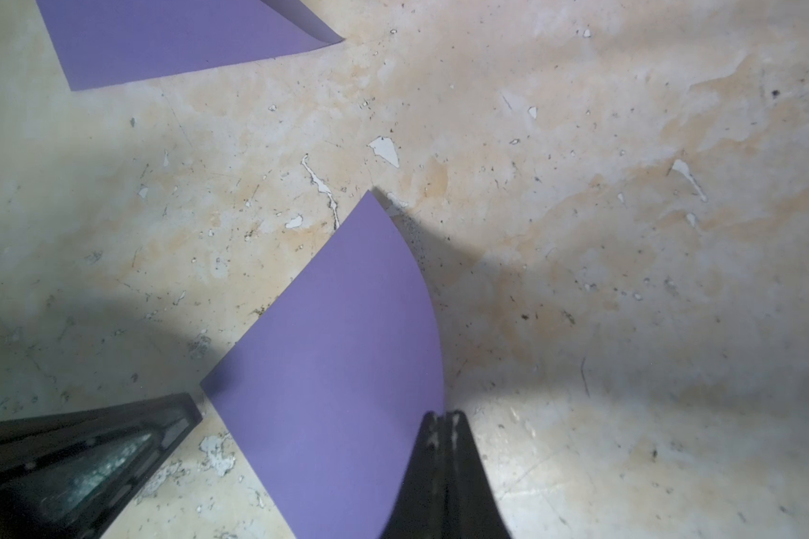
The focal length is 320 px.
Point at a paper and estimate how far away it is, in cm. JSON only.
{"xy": [341, 354], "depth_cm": 16.3}
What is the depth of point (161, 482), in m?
0.185
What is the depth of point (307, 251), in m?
0.178
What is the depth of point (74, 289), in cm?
21.1
